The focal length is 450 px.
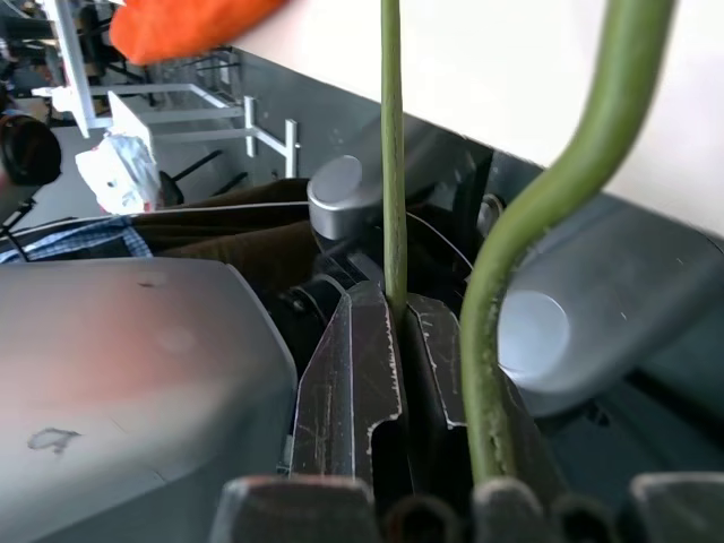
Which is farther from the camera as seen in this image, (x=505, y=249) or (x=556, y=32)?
(x=556, y=32)

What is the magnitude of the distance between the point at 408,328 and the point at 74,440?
0.195m

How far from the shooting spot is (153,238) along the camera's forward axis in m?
0.762

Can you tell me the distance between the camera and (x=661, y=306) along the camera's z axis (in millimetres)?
264

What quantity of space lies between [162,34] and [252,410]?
0.860 feet

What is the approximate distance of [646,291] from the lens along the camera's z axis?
268 mm

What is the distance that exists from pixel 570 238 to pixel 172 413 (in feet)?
0.879

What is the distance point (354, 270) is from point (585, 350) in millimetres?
177

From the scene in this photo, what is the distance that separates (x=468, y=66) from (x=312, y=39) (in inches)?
3.88

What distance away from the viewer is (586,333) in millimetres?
264

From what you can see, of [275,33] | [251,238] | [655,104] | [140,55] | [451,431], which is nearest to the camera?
[451,431]

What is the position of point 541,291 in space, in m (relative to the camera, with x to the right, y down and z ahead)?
(0.119, 0.013, 0.285)

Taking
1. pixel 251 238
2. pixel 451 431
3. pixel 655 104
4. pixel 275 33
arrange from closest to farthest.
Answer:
1. pixel 451 431
2. pixel 655 104
3. pixel 275 33
4. pixel 251 238

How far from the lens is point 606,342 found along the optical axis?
0.854 feet

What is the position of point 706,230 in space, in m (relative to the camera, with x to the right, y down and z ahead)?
(0.080, -0.009, 0.100)

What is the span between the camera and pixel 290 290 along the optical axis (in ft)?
1.139

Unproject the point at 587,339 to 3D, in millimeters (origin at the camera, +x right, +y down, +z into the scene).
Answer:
(137, 41, 263)

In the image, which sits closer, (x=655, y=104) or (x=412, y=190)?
(x=655, y=104)

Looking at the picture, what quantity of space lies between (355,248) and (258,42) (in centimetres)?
18.4

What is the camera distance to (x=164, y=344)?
25.2 centimetres

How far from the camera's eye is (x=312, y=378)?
0.222ft

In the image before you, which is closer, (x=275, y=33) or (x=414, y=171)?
(x=275, y=33)

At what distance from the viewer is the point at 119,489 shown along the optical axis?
0.641 feet
